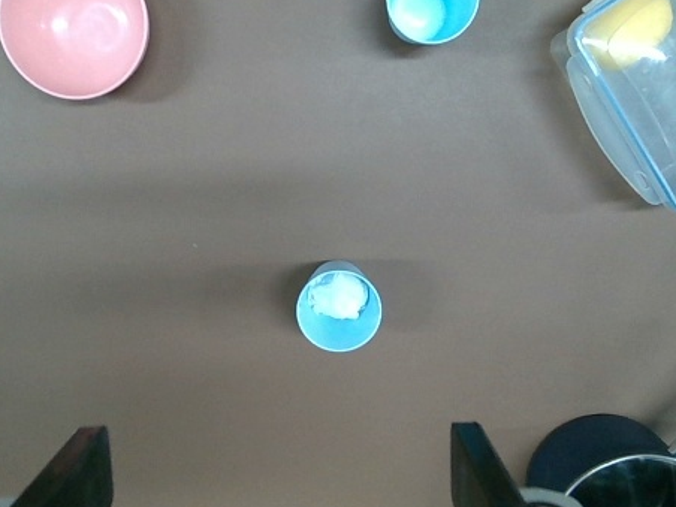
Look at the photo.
The estimated depth of point (266, 66) from the camera is 0.552 m.
The estimated depth of point (208, 159) from the camera is 0.571 m.
The estimated depth of point (18, 459) from the camera is 0.645 m.
The estimated depth of point (165, 298) from the camera is 0.604 m.
The estimated depth of point (100, 401) from the camera is 0.630 m.
The estimated depth of point (84, 184) from the camera is 0.575 m.
The camera sees point (259, 71) at a depth of 0.553 m.
From point (165, 298) to point (208, 159) it is 0.154 m.
